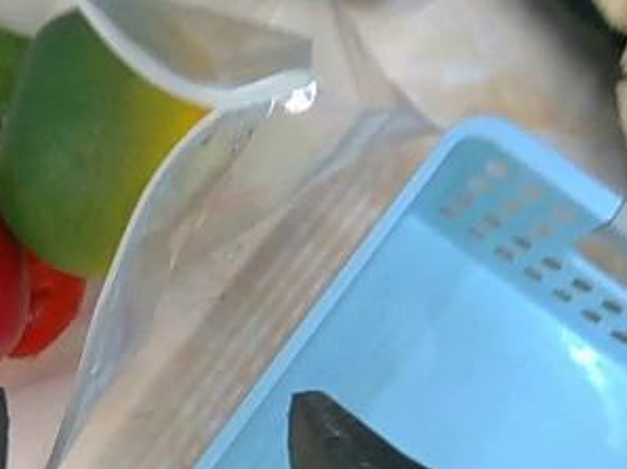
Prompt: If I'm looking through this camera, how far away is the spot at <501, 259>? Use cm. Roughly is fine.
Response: Roughly 37 centimetres.

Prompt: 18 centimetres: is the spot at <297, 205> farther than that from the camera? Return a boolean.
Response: True

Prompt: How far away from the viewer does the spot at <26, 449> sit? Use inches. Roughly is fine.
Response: Roughly 13 inches.

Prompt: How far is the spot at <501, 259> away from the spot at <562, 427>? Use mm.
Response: Roughly 78 millimetres.

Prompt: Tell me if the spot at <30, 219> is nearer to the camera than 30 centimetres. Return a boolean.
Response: True

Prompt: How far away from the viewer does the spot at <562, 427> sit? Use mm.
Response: Roughly 374 millimetres.

